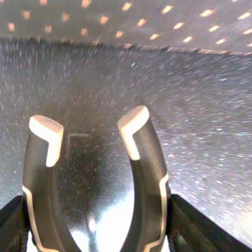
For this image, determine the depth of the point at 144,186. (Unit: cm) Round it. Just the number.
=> 9
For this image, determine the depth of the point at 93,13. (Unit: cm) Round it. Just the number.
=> 15
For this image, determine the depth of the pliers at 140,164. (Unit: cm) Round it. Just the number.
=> 9
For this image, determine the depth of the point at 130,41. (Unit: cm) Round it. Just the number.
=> 18
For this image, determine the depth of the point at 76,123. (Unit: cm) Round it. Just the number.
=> 17
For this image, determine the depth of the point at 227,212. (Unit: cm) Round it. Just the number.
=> 19
